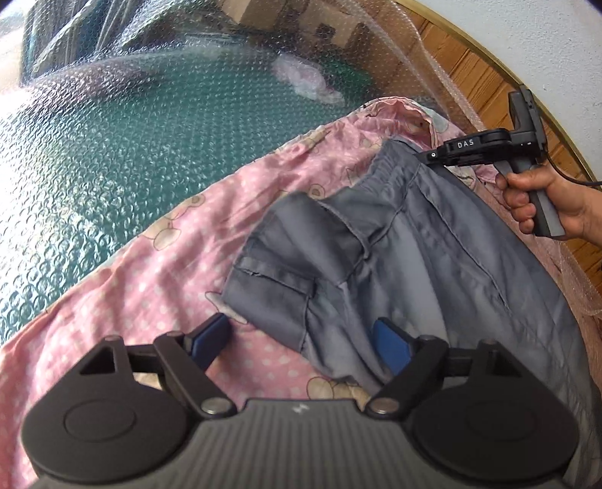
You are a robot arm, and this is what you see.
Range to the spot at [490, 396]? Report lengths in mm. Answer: About 52 mm from the camera.
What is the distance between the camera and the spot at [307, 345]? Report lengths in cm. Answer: Close to 15.0 cm.
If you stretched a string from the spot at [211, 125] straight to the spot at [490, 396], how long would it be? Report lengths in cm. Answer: Approximately 29.4 cm.
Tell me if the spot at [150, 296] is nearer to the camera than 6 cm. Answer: No.
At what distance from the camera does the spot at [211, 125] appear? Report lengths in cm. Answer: Somewhere near 25.7 cm.
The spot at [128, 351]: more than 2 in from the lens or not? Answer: Yes.
